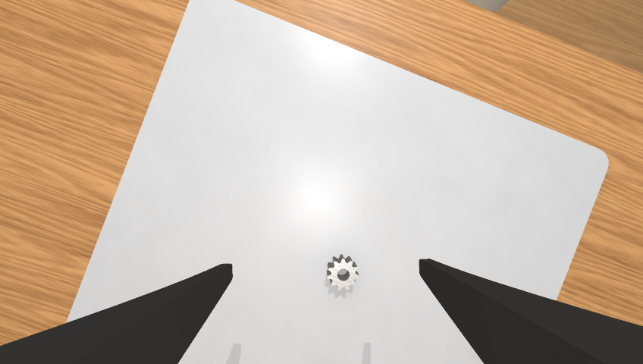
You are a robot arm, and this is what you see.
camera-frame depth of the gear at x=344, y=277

265 millimetres

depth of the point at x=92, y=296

266 millimetres

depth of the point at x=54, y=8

262 millimetres

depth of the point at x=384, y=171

273 millimetres

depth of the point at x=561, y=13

1084 millimetres

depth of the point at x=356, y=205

273 millimetres

